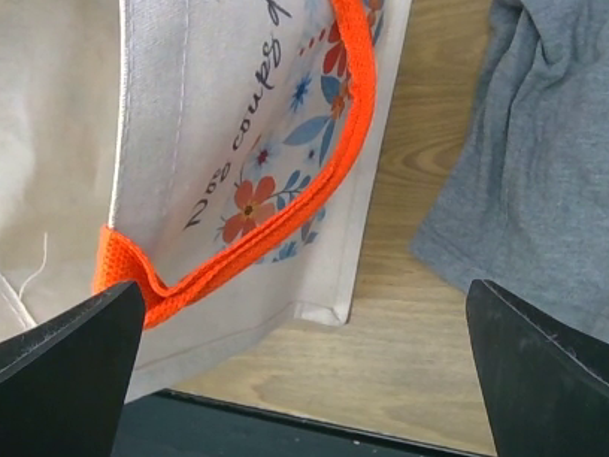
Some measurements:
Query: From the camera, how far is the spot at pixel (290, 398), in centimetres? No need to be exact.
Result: 44
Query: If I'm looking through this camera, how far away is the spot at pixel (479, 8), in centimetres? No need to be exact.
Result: 37
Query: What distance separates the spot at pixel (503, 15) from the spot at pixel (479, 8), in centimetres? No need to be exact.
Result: 3
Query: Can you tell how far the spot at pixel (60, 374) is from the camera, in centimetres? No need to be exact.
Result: 11
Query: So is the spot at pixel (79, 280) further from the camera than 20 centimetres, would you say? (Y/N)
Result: Y
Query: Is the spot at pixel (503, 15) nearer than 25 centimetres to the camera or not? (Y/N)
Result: N
